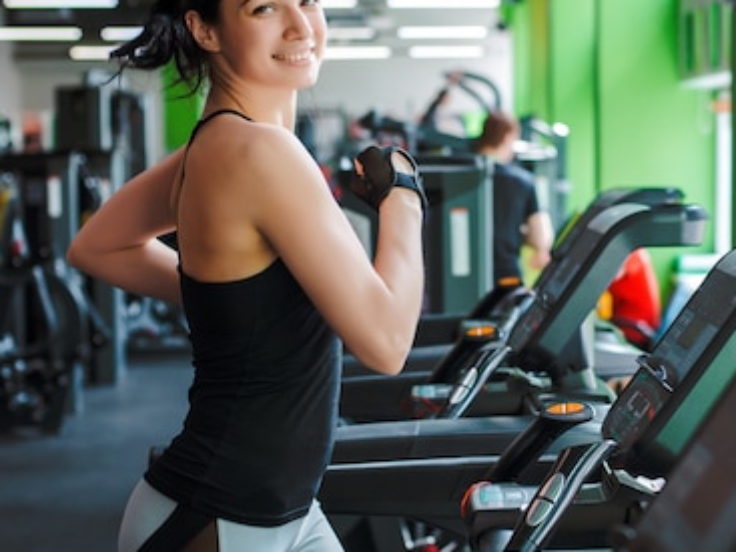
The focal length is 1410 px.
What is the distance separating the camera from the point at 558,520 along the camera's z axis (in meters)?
2.12

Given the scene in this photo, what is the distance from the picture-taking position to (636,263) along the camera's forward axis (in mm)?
6147

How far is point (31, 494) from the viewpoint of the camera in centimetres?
595

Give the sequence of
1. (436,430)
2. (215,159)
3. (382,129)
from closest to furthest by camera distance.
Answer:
(215,159) → (436,430) → (382,129)

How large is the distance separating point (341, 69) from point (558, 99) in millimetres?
15803

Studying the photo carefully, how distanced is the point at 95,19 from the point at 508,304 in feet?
43.2

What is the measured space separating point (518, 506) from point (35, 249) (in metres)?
5.89

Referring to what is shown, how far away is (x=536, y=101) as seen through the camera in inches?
477

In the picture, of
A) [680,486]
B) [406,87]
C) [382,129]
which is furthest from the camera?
[406,87]

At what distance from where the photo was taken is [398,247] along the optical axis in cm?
189

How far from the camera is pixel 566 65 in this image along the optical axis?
947cm

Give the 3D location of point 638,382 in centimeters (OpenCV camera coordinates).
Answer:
(43, 17, 221)

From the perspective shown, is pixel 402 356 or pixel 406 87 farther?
pixel 406 87

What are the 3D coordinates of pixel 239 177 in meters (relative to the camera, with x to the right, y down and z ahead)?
(-0.16, -0.13, 1.82)

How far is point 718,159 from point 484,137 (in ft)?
6.54

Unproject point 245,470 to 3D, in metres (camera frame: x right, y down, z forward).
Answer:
(-0.16, 0.26, 1.90)

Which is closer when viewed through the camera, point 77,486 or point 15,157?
point 77,486

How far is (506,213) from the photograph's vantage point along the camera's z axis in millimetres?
6007

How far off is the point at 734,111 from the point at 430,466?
1.75 meters

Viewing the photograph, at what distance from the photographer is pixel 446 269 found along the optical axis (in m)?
4.99

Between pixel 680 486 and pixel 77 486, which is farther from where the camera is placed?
pixel 77 486

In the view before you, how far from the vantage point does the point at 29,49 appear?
1032 inches

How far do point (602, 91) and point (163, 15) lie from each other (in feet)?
19.1
